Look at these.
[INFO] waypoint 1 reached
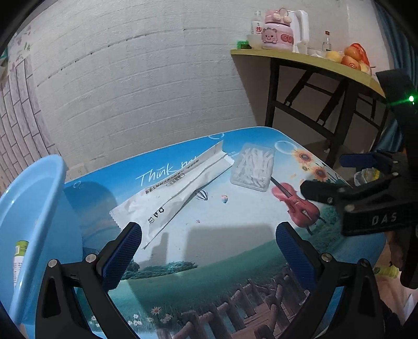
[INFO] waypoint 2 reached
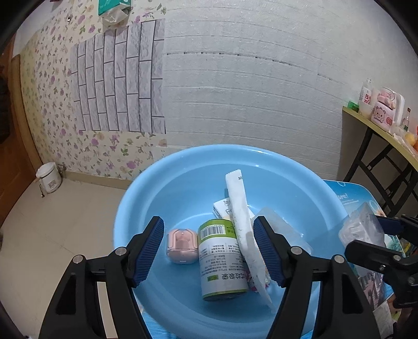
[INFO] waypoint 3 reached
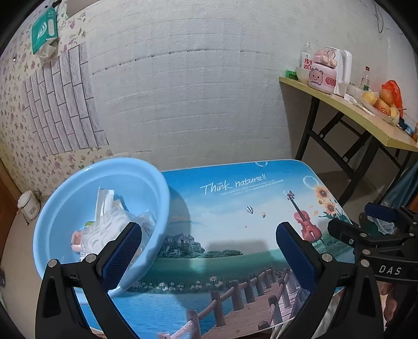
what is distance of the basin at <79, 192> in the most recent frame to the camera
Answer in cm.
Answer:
It's about 24.0 cm away.
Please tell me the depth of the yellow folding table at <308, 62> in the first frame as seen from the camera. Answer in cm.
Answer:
The depth is 25.5 cm.
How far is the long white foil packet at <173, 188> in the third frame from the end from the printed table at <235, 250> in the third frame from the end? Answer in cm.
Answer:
roughly 10.1 cm
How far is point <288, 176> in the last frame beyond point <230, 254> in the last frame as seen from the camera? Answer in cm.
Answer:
Around 14.1 cm deeper.
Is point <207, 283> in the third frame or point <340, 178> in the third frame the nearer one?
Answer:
Point <207, 283> in the third frame is closest.
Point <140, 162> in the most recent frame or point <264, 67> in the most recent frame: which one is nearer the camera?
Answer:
The closer one is point <140, 162> in the most recent frame.
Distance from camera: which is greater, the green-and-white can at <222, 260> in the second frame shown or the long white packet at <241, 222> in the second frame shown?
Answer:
That's the long white packet.
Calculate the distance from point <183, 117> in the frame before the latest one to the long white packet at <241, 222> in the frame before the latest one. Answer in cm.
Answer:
About 65.9 cm, straight-line.
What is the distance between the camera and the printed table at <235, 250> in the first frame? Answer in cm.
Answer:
It's 14.6 cm away.
